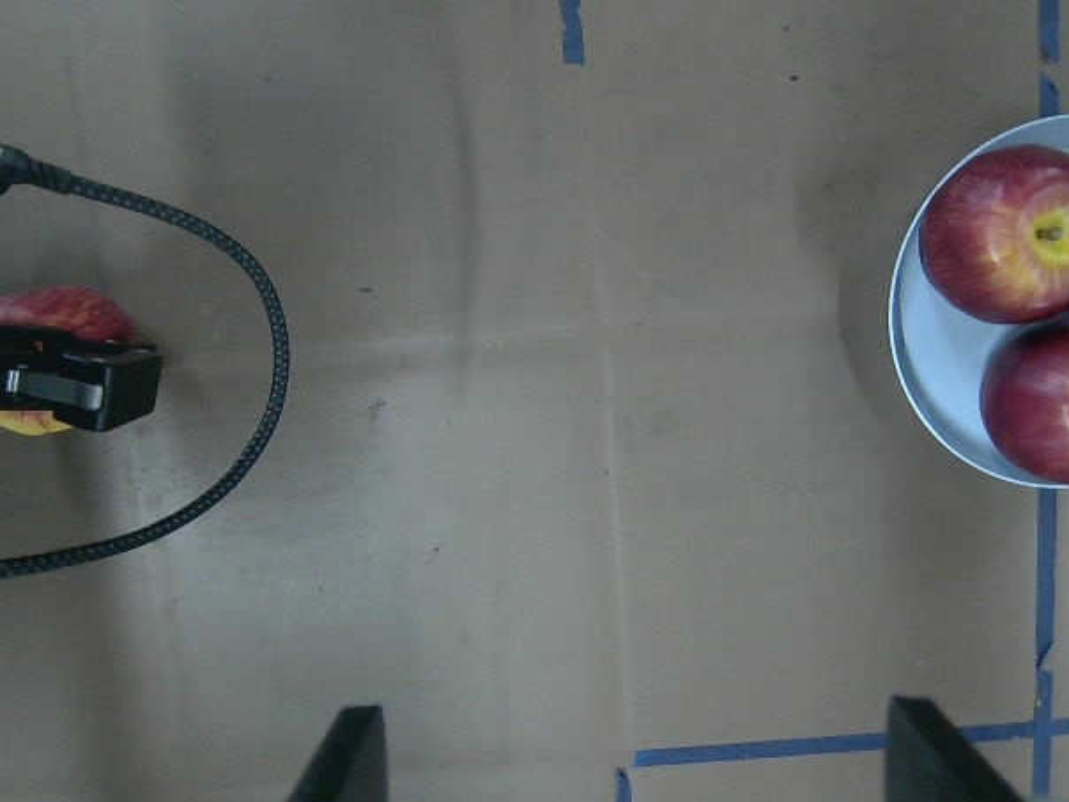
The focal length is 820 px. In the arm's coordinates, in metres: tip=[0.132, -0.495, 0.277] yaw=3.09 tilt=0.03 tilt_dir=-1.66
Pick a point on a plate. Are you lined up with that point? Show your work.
Plate: pixel (919, 337)
Spot straight below the gripper: (593, 492)
Error right in the image ~ 0.166 m
Error up in the image ~ 0.078 m
Image right, in the arm's axes = (cos(yaw), sin(yaw)) = (cos(3.09), sin(3.09)) = (-0.999, 0.052)
Image up, in the arm's axes = (-sin(yaw), cos(yaw)) = (-0.052, -0.999)
Move = error right * image right + error up * image up = 0.166 * (-0.999, 0.052) + 0.078 * (-0.052, -0.999) = (-0.170, -0.069) m
Goal = tip + move = (0.132, -0.495) + (-0.170, -0.069) = (-0.038, -0.564) m
Distance to move = sqrt((-0.170)**2 + (-0.069)**2) = 0.183 m
Lined up (within 0.02 m)? 0.183 >= 0.02, so no
